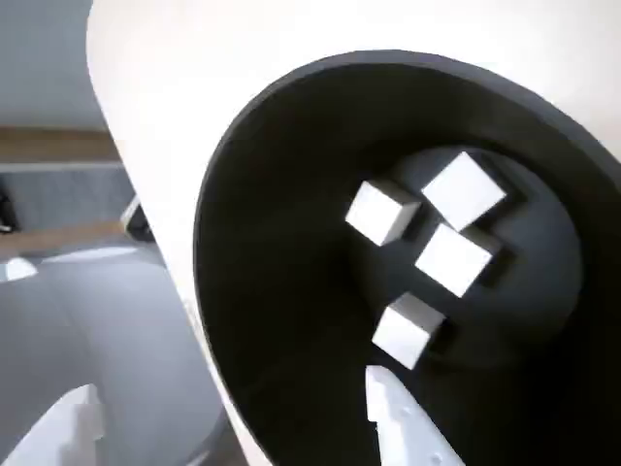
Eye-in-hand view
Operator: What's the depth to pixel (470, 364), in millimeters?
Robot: 168 millimeters
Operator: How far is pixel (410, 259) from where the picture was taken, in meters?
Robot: 0.179 meters
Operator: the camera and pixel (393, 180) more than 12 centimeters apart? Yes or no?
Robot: Yes
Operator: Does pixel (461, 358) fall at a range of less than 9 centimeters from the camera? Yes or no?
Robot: No
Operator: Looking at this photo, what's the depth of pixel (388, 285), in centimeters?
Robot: 19.0 centimeters
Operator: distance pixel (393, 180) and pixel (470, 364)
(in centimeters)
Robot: 10.0 centimeters
